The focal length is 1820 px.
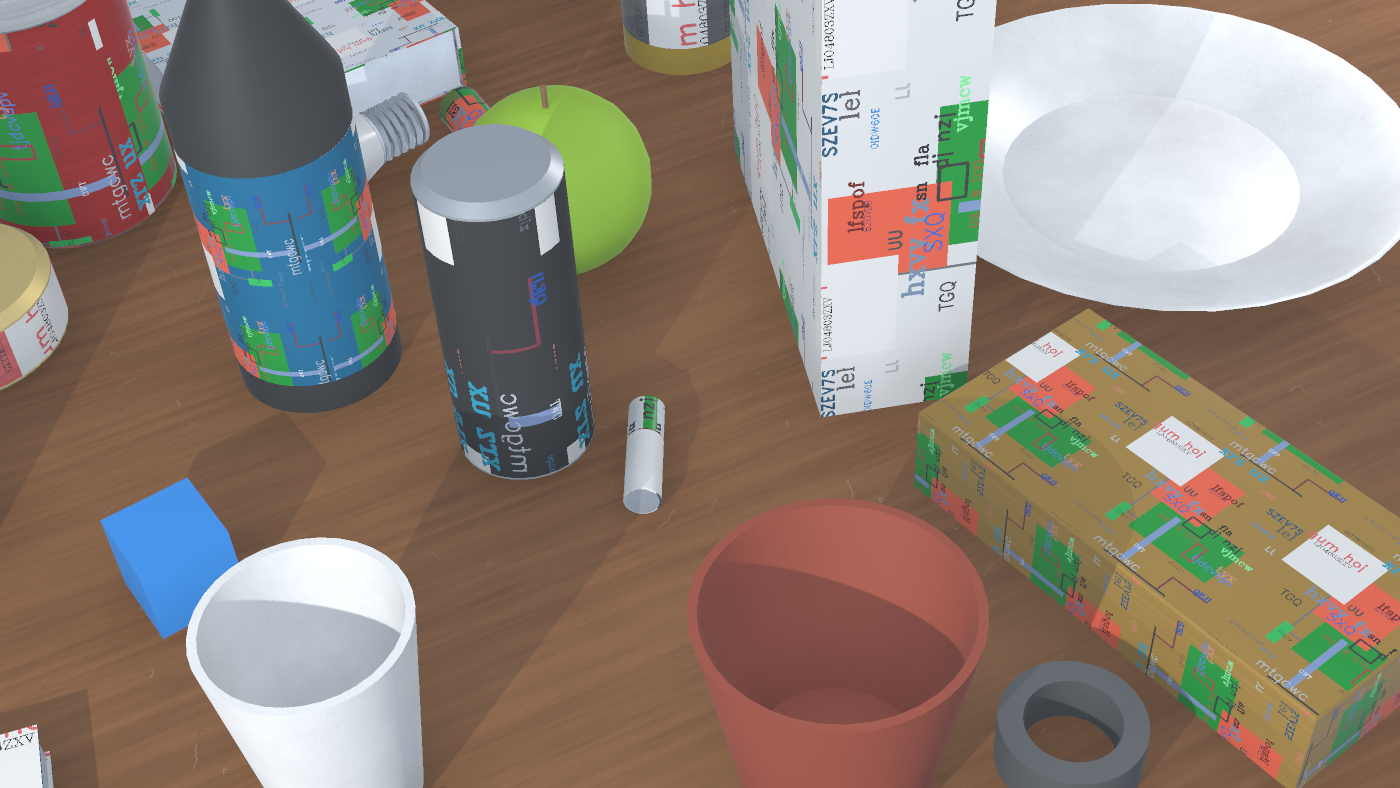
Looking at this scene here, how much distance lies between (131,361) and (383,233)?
0.125 metres

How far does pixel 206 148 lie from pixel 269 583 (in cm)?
17.0

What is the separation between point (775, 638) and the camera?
60.0cm

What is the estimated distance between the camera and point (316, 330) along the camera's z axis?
70.6 cm

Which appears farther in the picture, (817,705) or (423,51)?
(423,51)

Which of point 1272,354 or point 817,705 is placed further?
point 1272,354

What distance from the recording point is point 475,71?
907 mm

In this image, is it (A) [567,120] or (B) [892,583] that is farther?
(A) [567,120]

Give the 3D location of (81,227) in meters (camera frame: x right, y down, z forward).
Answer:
(-0.273, -0.073, 0.805)

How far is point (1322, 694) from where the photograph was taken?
56.4 cm

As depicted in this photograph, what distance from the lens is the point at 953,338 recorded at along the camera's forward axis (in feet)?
2.302

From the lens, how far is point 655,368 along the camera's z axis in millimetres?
744

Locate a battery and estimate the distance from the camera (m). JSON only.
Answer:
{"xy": [644, 455], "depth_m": 0.689}

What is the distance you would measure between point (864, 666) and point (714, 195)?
0.285 metres

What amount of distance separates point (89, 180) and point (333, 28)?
148 millimetres

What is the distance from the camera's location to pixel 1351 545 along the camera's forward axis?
60.7 cm

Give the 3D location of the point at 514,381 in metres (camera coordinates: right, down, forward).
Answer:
(-0.067, -0.005, 0.661)

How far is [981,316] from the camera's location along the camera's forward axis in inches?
29.86

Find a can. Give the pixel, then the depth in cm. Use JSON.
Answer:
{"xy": [506, 298], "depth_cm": 63.4}
